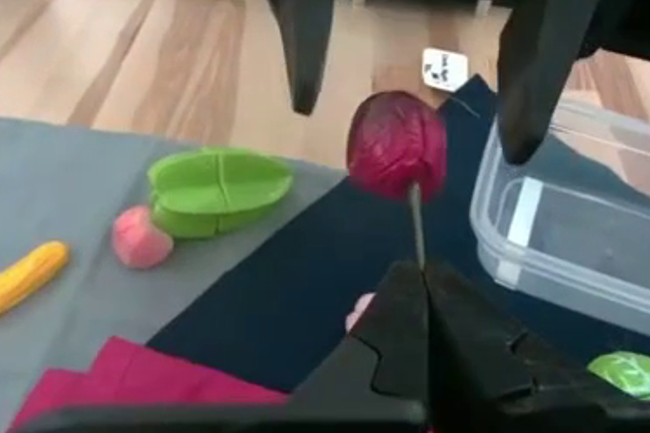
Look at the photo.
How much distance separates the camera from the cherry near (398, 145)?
Looks like 11.0 centimeters.
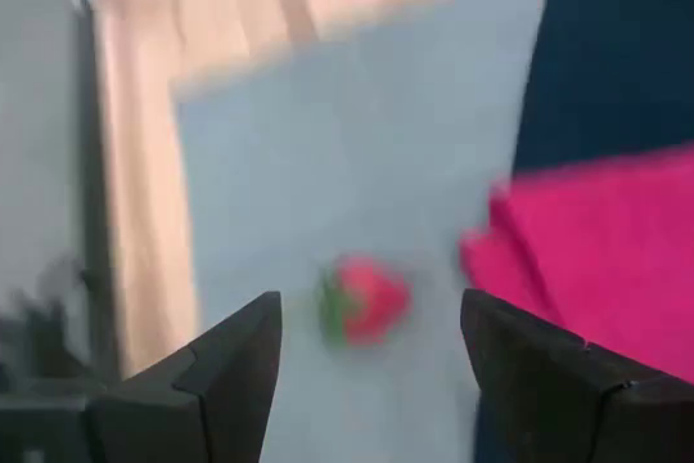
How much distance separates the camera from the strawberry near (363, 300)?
Looks like 17.9 centimeters.
